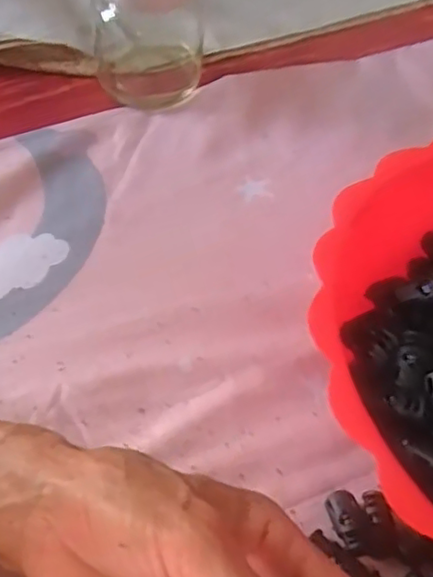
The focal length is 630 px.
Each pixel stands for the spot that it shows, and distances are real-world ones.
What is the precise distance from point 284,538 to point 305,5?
422mm

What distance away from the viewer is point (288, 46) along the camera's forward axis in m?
0.497

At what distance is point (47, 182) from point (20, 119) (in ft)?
0.212

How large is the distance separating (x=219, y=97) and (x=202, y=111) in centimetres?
1.8

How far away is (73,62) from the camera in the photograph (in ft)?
1.516

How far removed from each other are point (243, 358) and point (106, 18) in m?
0.245

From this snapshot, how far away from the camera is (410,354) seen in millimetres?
287

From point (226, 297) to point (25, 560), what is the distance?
0.184 meters

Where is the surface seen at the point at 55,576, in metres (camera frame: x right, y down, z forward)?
(-0.058, 0.103, 0.221)

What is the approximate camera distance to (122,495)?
21.3 centimetres

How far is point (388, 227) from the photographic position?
1.112 feet

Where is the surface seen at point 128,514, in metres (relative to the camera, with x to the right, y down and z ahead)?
(-0.030, 0.075, 0.209)

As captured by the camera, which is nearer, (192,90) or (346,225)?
(346,225)

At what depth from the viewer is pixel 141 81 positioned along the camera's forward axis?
0.453 meters

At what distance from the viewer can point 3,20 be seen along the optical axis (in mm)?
469

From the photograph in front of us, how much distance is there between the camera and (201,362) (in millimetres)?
340

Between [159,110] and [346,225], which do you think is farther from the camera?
[159,110]

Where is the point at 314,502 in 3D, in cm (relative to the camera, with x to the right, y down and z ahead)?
(4.4, 10.1, 30.7)

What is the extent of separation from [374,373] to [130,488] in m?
0.124

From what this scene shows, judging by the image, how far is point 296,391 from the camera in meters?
0.335
